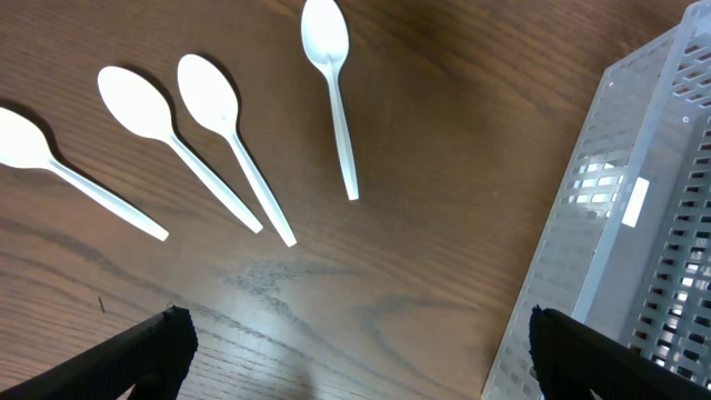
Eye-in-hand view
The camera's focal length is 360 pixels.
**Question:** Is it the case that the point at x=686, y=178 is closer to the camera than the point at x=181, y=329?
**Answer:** no

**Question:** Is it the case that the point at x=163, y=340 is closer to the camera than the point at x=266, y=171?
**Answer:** yes

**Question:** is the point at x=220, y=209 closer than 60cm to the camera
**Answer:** yes

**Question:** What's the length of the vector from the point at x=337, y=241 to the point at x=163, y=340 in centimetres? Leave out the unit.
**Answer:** 22.0

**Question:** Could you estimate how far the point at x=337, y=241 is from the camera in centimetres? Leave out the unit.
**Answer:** 30.1

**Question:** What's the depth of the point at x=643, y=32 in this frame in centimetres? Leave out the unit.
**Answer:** 33.0

